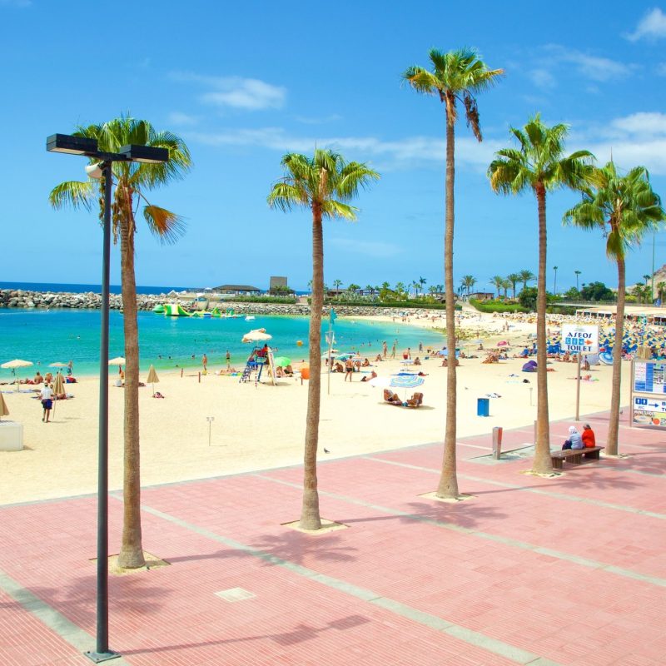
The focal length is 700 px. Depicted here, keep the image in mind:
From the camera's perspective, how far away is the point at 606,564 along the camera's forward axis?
33.1 feet

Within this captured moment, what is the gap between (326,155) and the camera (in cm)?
1165

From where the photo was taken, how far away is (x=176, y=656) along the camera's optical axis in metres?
7.17

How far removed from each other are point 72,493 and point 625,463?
1309cm

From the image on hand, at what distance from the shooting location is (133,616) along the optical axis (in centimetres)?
816

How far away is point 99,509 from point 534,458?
41.4 feet

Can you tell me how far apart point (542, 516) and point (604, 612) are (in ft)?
13.8

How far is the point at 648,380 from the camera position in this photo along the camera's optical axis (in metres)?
21.2

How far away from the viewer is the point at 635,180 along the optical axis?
687 inches

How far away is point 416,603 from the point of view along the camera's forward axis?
8.62 m

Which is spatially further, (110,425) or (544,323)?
(110,425)

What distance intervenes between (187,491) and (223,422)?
970 centimetres

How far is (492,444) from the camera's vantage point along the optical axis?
760 inches

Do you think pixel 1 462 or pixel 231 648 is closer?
pixel 231 648

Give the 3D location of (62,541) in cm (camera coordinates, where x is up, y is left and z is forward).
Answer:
(-322, 417, 1077)

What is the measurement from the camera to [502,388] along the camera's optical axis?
117 ft

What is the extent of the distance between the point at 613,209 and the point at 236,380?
82.3 ft

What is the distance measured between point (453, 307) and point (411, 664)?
812 cm

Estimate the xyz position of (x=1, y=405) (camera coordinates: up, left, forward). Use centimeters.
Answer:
(-212, 966, 2028)

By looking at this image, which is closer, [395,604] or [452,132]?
[395,604]

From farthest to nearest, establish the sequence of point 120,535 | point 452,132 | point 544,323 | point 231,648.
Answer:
point 544,323 > point 452,132 > point 120,535 > point 231,648

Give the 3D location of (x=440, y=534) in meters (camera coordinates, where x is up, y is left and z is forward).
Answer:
(-3.32, -1.77, 11.45)

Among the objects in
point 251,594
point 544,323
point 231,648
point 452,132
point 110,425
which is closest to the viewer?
point 231,648
